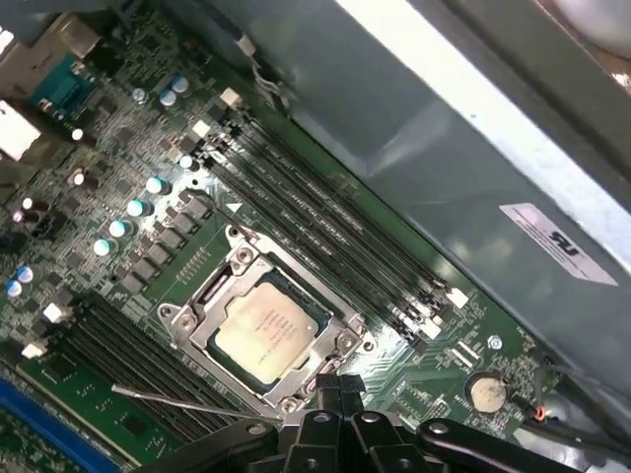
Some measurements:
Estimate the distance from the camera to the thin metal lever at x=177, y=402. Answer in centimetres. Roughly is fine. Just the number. 20
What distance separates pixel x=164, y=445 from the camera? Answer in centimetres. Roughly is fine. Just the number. 20
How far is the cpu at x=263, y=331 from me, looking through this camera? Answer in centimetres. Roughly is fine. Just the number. 20
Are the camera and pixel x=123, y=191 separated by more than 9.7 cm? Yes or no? Yes.
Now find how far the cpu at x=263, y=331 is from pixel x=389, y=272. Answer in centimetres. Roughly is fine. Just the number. 7
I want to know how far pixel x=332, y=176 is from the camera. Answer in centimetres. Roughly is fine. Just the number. 21
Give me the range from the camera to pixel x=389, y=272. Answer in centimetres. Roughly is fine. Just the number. 21
